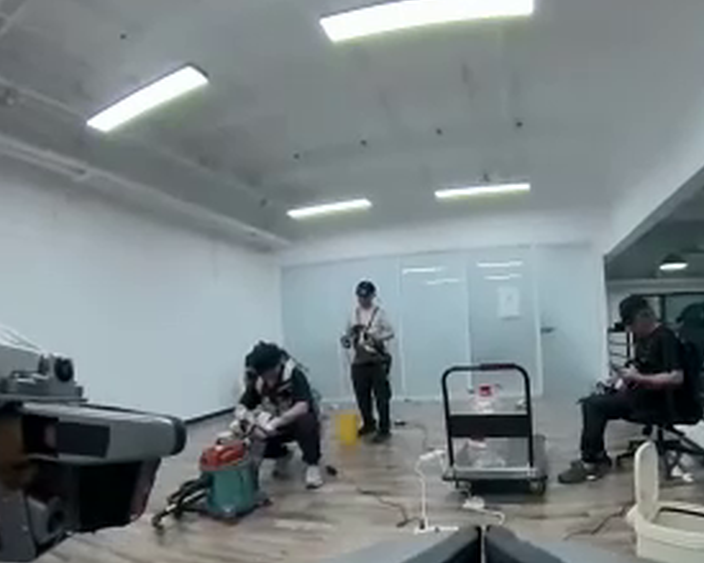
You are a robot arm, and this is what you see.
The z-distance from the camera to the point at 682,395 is 177 cm.
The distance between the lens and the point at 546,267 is 536 cm.
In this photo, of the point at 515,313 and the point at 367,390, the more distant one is the point at 515,313.
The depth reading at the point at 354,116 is 488 cm.
